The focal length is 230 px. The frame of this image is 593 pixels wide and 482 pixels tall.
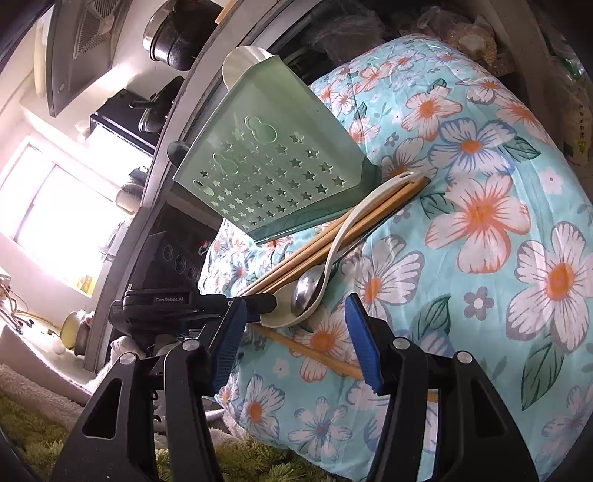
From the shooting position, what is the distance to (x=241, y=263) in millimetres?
323

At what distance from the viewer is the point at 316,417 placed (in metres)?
0.121

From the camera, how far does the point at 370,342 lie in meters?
0.079

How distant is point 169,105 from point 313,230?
913mm

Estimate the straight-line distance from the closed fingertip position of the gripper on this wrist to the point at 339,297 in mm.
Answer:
51

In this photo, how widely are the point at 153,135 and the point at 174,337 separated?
127.6cm

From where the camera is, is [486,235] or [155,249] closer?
[486,235]

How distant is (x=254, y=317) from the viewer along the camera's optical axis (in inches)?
8.36

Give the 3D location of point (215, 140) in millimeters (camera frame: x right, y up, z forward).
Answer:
(-69, 91, 176)

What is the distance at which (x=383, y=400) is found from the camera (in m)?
0.099

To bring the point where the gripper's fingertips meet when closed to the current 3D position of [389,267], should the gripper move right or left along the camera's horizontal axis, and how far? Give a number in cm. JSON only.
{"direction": "right", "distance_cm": 6.3}

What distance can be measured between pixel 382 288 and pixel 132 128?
56.17 inches

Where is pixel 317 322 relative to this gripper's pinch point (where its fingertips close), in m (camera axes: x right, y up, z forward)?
(0.018, -0.025, 0.043)

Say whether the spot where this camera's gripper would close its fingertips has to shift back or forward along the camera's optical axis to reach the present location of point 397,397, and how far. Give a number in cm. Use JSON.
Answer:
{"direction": "back", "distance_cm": 7.8}

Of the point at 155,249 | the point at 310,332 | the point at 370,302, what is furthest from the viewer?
the point at 155,249

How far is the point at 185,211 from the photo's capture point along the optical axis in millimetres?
1095

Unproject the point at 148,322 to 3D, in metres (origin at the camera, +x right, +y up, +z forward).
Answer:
(-0.132, -0.071, 0.168)

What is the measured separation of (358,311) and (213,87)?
22.43 inches

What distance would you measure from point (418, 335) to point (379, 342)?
50 millimetres

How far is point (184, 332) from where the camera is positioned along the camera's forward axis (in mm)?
186

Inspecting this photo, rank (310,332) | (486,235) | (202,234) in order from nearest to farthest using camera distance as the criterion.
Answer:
(486,235) < (310,332) < (202,234)

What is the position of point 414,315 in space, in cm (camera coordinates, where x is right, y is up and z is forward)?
(7.1, -4.1, 11.5)

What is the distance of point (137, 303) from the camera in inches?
6.38

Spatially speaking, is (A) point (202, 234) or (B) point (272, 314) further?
(A) point (202, 234)

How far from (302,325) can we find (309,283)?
0.121 feet

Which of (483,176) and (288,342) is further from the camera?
(288,342)

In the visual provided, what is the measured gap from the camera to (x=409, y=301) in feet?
0.402
